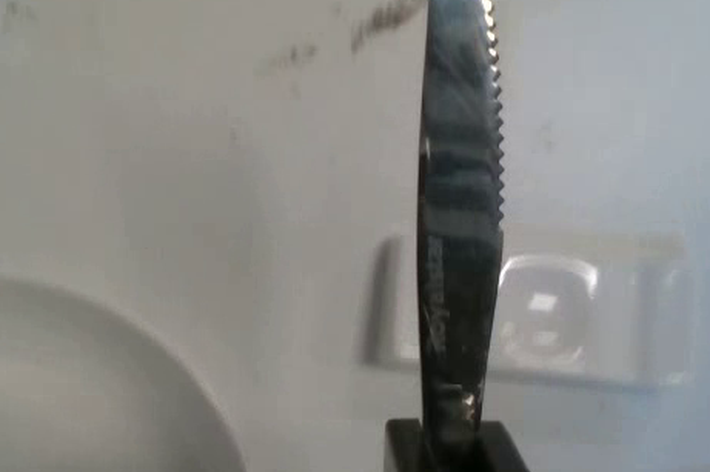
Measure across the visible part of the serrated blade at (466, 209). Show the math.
True size ≈ 1.4 cm
Edges: (419, 209), (499, 209)
Size in pixels = 499 - 419 = 80 px
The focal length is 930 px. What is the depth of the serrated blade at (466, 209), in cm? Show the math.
Distance = focal length × true size / size in pixels = 930 × 1.4 / 80 = 16.3 cm
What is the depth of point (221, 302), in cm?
31.4
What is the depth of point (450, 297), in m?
0.17
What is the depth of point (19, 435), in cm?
31.0
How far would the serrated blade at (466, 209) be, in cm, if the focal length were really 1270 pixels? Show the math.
Distance = focal length × true size / size in pixels = 1270 × 1.4 / 80 = 22.2 cm
